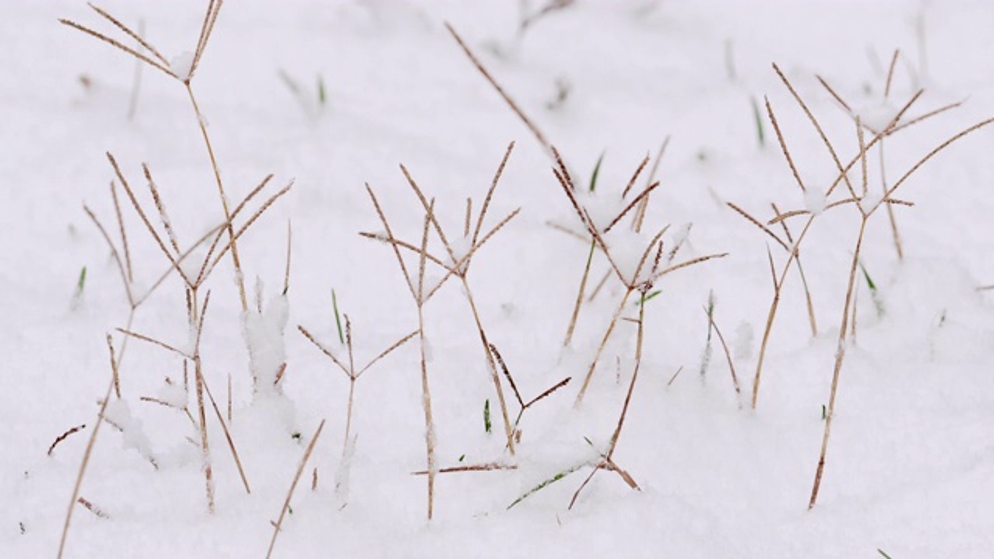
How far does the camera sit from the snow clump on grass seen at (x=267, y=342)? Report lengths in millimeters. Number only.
536
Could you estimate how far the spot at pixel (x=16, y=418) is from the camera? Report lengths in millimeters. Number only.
547
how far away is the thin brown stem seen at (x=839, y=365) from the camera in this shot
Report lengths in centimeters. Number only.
51.6
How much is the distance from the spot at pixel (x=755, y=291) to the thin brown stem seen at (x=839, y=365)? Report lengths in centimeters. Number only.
11.5
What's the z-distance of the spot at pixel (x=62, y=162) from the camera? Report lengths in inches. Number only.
26.9
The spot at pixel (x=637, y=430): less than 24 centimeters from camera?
nope
